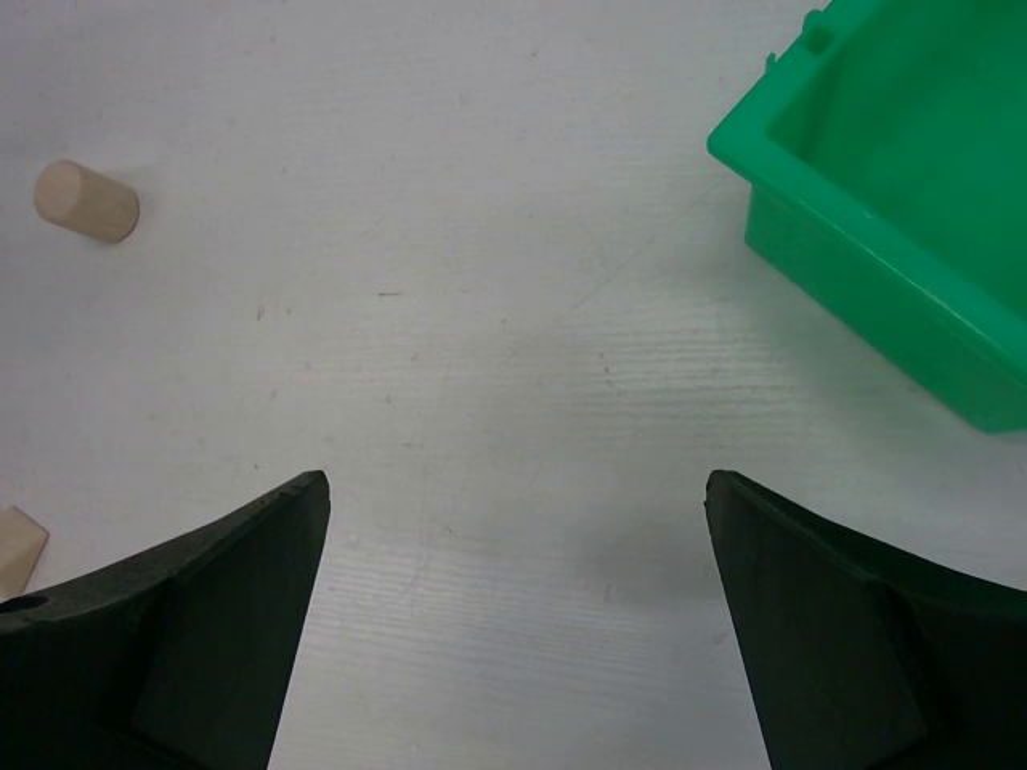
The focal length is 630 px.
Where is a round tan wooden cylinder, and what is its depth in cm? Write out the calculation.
Location: (76, 199)
Edges: (75, 230), (97, 174)
Size in the image = √((97 − 75)² + (230 − 174)²) = 60 px
Actual size ≈ 2.7 cm
Distance from the camera = focal length × actual size / size in the image = 630 × 2.7 / 60 = 28.4 cm
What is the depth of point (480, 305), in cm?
24.4
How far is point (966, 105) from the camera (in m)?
0.20
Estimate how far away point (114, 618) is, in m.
0.07
